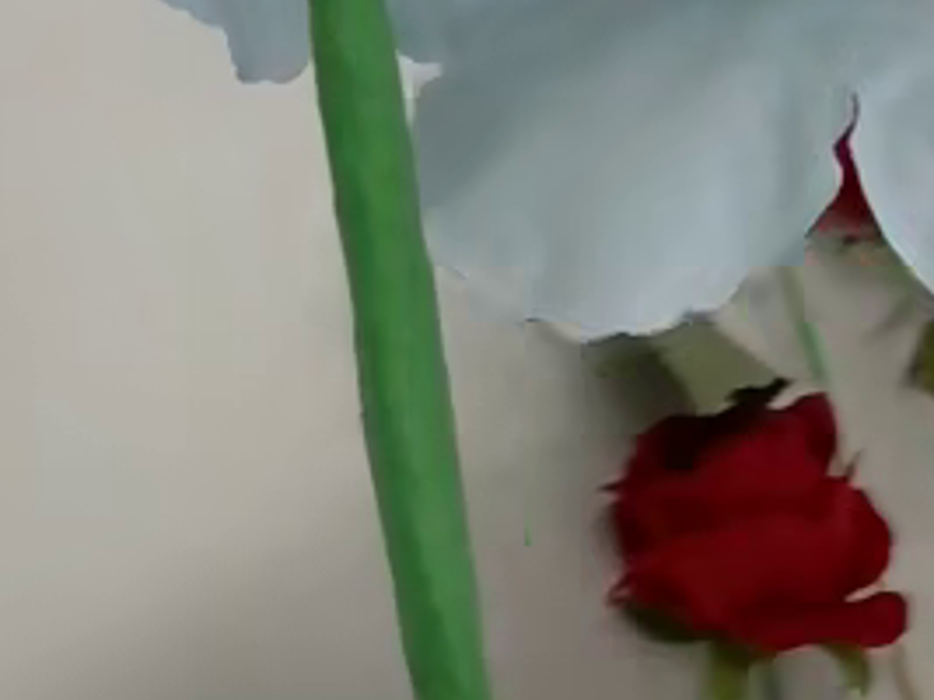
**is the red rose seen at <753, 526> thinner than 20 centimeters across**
yes

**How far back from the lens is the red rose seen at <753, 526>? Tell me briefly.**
Somewhere near 35.6 centimeters.

